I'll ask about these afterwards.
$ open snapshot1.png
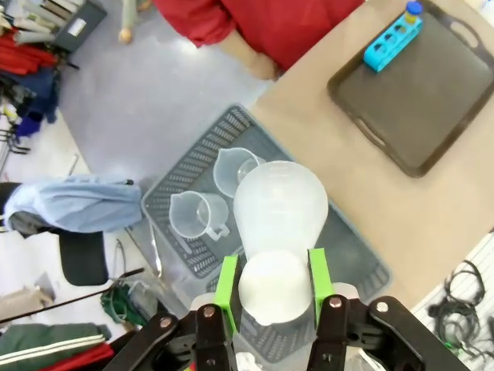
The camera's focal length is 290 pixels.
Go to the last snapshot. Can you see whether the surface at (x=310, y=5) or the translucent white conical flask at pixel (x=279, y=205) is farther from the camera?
The surface at (x=310, y=5).
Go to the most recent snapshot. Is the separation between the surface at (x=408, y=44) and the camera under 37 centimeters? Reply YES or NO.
NO
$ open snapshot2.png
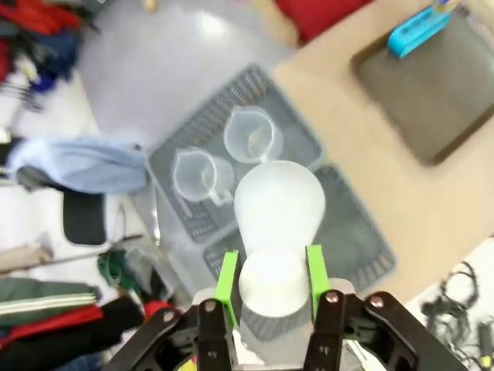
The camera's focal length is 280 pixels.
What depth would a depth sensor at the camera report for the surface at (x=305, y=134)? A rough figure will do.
The camera is 58 centimeters from the surface at (x=305, y=134).
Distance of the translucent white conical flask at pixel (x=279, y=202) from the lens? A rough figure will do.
I'd estimate 19 centimeters.
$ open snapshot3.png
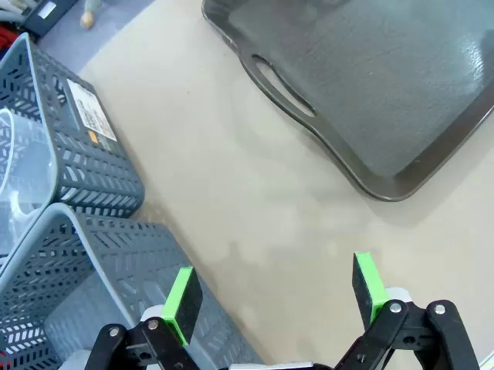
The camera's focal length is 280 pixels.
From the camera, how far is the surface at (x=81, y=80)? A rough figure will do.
I'd estimate 29 centimeters.
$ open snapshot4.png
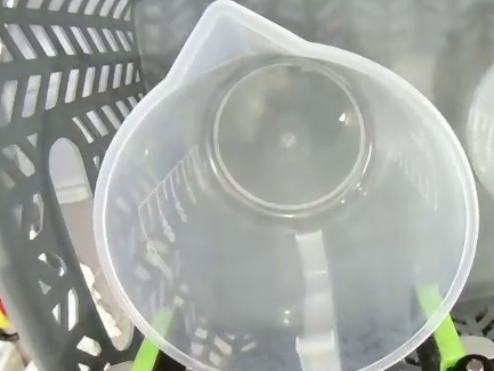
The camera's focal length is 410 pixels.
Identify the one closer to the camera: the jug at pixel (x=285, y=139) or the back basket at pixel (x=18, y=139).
The back basket, it seems.
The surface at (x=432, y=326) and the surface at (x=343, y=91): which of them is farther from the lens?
Looks like the surface at (x=343, y=91).
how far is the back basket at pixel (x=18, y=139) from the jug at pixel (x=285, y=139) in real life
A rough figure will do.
12 centimeters or so.
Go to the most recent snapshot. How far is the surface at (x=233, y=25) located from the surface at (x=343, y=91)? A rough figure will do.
My estimate is 11 centimeters.
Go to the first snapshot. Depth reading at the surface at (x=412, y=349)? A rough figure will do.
Roughly 7 centimeters.
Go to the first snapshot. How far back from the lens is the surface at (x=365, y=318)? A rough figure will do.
10 centimeters, roughly.
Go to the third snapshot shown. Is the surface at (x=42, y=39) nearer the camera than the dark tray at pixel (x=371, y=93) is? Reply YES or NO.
NO
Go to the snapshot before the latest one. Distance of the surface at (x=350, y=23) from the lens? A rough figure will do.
24 centimeters from the camera.
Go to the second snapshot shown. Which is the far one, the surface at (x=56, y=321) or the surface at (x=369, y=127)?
The surface at (x=56, y=321), I'd say.
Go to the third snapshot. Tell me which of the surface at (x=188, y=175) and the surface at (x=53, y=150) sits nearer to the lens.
The surface at (x=53, y=150) is closest.
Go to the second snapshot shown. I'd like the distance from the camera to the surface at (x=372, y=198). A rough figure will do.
That's 54 centimeters.
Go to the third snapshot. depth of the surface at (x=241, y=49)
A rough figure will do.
The surface at (x=241, y=49) sits about 24 centimeters away.
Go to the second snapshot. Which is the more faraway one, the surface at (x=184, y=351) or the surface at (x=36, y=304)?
The surface at (x=36, y=304) is more distant.
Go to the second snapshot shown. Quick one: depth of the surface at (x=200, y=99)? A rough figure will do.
Depth: 169 centimeters.
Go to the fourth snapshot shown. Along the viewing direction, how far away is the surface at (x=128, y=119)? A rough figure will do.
The camera is 9 centimeters from the surface at (x=128, y=119).
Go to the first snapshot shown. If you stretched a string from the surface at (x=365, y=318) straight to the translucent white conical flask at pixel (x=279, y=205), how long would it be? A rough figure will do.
Around 10 centimeters.
